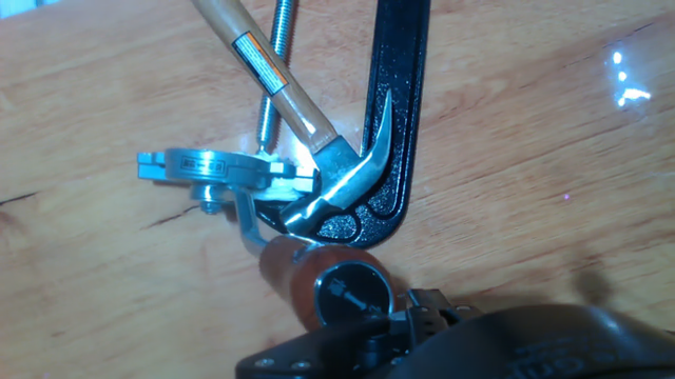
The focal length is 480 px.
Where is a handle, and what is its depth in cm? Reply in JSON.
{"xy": [301, 110], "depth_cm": 38.4}
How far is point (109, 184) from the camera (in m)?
0.43
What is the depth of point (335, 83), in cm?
42.7
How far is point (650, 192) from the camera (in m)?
0.41
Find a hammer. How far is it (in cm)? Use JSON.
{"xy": [350, 172], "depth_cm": 37.6}
